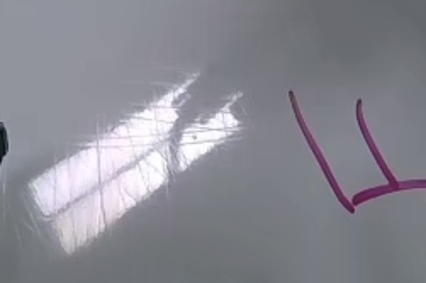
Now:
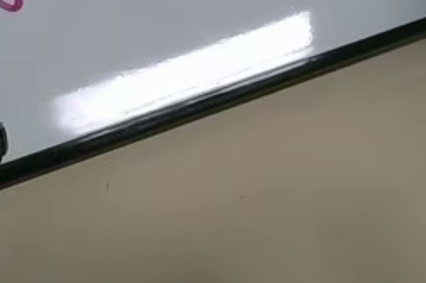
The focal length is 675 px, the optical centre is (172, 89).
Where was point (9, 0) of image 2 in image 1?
out of view
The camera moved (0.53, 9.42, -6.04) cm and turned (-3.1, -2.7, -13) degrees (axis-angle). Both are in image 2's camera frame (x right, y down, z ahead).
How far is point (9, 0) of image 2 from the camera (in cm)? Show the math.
Same point in image 1: out of view, so can't triangulate
Estimated depth: about 18.2 cm
